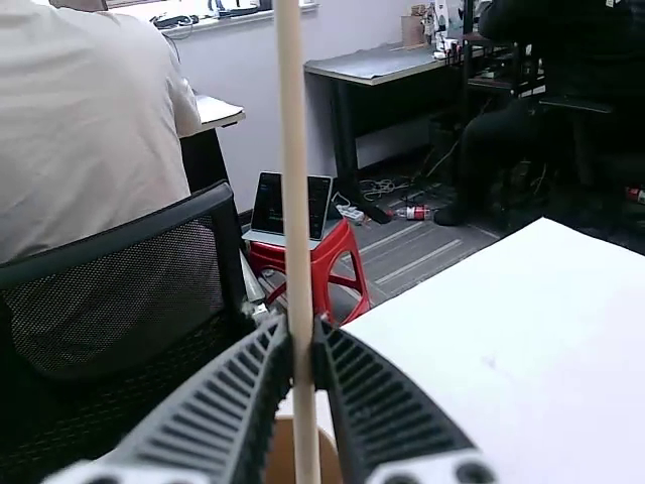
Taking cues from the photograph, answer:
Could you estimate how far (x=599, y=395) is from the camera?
17.27 inches

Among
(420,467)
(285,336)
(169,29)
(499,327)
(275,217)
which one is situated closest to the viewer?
(420,467)

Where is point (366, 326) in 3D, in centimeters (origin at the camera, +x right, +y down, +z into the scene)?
(6.2, 10.3, 54.2)

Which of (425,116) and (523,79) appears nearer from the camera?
(523,79)

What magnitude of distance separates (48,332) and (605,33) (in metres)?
1.596

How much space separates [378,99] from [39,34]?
1.811 m

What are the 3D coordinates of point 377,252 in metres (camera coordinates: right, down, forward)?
(0.263, 0.058, 1.903)

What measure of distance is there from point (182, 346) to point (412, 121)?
199.8cm

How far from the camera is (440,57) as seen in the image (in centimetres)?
194.4

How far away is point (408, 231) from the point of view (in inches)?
78.76

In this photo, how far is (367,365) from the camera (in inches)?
4.33

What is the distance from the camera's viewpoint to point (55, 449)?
0.626 metres

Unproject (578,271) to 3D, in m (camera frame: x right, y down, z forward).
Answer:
(0.333, 0.042, 0.579)

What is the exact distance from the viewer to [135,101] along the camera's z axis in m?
0.624

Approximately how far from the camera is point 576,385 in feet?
1.479

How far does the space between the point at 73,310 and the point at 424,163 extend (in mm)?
2091

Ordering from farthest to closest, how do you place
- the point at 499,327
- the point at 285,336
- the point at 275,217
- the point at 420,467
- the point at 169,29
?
the point at 169,29 > the point at 275,217 > the point at 499,327 > the point at 285,336 > the point at 420,467

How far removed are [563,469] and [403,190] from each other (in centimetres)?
195.8

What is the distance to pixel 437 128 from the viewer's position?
88.00 inches

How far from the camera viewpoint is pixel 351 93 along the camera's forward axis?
2123 millimetres

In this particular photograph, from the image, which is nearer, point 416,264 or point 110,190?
point 110,190

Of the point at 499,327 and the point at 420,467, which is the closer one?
the point at 420,467

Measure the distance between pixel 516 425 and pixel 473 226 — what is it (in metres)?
1.642
